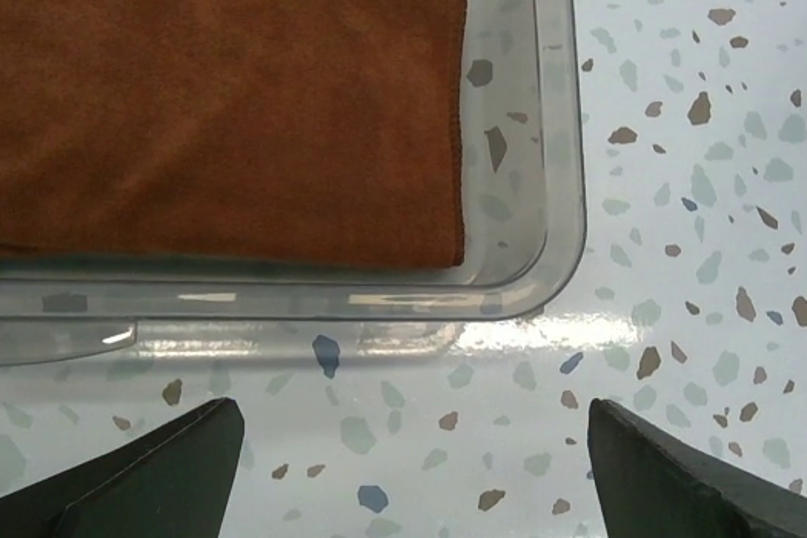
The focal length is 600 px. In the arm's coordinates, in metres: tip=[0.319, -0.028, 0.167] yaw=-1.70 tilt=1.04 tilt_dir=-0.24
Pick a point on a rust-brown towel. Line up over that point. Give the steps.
Rust-brown towel: at (156, 96)
Going straight down, the gripper lands at: (369, 419)
Gap right in the picture ≈ -0.098 m
Gap up in the picture ≈ 0.136 m
Picture right, in the arm's axes = (cos(yaw), sin(yaw)) = (cos(-1.70), sin(-1.70)) = (-0.129, -0.992)
Picture up, in the arm's axes = (-sin(yaw), cos(yaw)) = (0.992, -0.129)
Move = gap right × picture right + gap up × picture up = -0.098 × (-0.129, -0.992) + 0.136 × (0.992, -0.129) = (0.148, 0.080) m
New position = tip + move = (0.319, -0.028) + (0.148, 0.080) = (0.467, 0.052) m
Distance to move = √(0.148² + 0.080²) = 0.168 m
Lined up already (within 0.02 m)? 0.168 ≥ 0.02, so no
